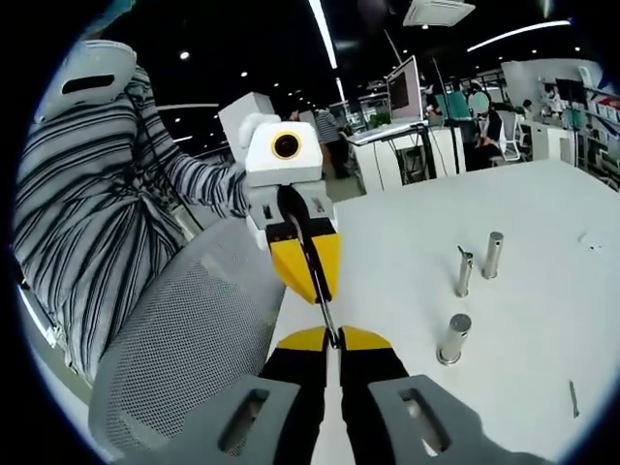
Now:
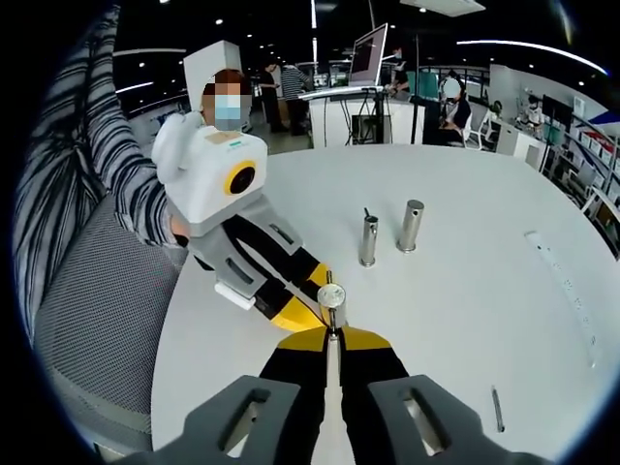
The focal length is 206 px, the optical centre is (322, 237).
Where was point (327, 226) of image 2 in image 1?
[419, 266]
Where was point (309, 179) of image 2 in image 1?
[387, 223]
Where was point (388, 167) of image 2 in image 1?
[454, 200]
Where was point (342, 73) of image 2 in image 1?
[372, 108]
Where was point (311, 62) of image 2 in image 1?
[340, 102]
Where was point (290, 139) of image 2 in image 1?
[336, 183]
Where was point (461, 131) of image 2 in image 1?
[498, 144]
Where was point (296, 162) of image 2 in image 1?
[368, 207]
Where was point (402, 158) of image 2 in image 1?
[458, 190]
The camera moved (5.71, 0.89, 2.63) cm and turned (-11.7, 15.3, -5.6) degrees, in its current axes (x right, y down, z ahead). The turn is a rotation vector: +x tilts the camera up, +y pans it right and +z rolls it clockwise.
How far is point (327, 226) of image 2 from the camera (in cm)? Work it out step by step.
In image 1: (419, 266)
Lens distortion: too large to triangulate
Depth by eye ~ 29.4 cm
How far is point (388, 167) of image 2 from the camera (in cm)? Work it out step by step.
In image 1: (454, 200)
Lens distortion: too large to triangulate
Depth by eye ~ 43.3 cm
